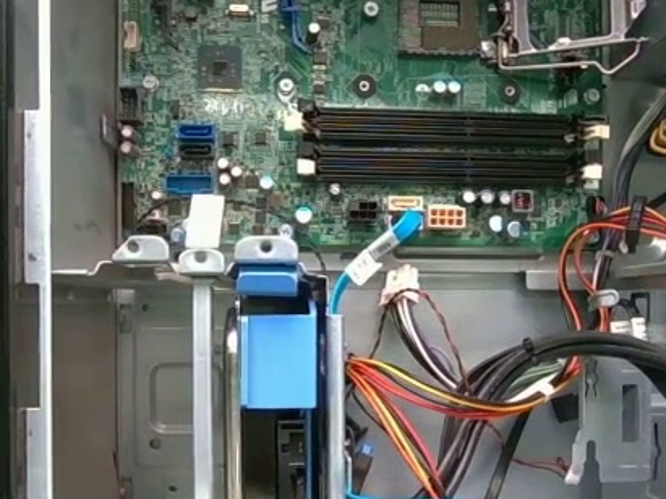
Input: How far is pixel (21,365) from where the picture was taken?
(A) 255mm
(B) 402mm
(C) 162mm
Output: (C) 162mm
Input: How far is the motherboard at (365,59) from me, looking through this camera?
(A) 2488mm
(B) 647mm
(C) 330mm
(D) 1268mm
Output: (C) 330mm
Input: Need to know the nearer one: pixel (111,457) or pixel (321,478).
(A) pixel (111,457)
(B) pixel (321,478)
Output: (B) pixel (321,478)
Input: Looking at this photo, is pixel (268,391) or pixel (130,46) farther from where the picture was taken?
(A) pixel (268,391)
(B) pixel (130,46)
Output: (B) pixel (130,46)
